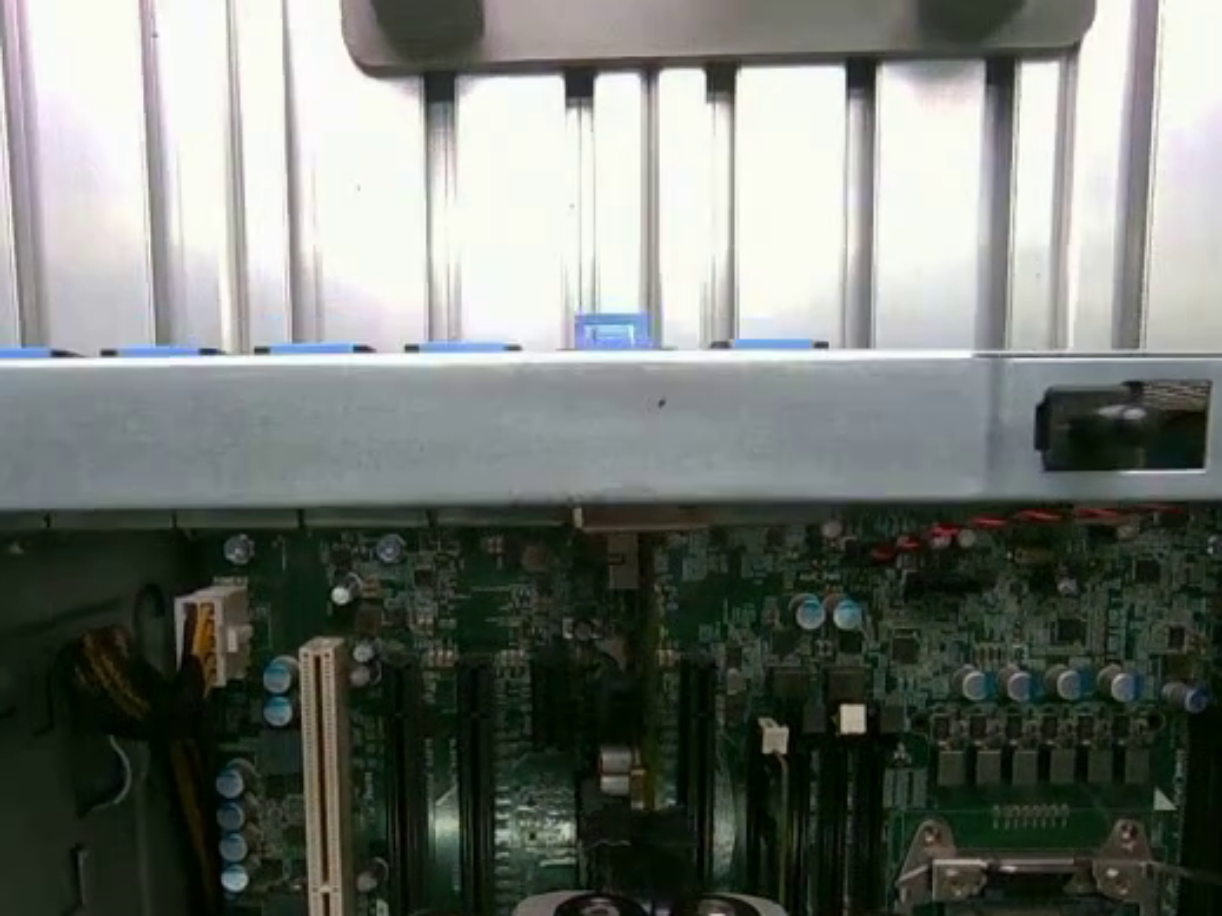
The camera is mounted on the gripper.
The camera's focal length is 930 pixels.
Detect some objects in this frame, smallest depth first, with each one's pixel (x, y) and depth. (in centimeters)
1. blue plastic clip: [592, 330], 14.1 cm
2. white connector slot: [227, 606], 23.8 cm
3. cylindrical capacitor: [1065, 684], 25.0 cm
4. cylindrical capacitor: [1015, 681], 25.0 cm
5. cylindrical capacitor: [971, 684], 25.0 cm
6. cylindrical capacitor: [1187, 698], 25.0 cm
7. cylindrical capacitor: [1117, 684], 25.0 cm
8. cylindrical capacitor: [808, 611], 25.1 cm
9. cylindrical capacitor: [281, 674], 25.1 cm
10. black memory slot: [698, 674], 25.1 cm
11. cylindrical capacitor: [279, 712], 25.1 cm
12. cylindrical capacitor: [234, 780], 25.4 cm
13. black memory slot: [406, 735], 25.8 cm

